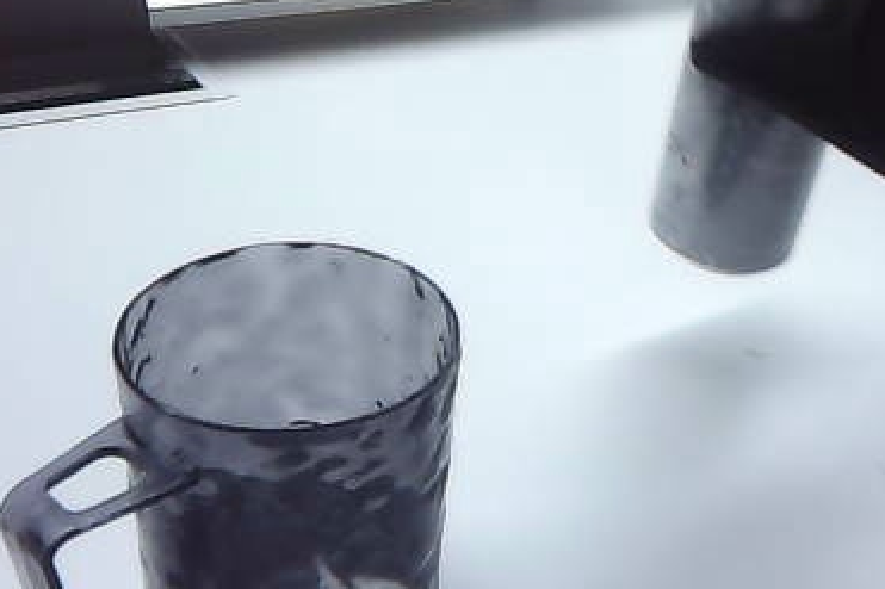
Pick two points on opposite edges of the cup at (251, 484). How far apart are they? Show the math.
Real size ≈ 9.0 cm
Endpoints: (4, 536), (446, 445)
Apparent size = sqrt((446 - 4)^2 + (536 - 445)^2) = 451 px
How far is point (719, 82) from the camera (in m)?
0.36
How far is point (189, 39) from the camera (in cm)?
67.0
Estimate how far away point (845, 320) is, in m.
0.45
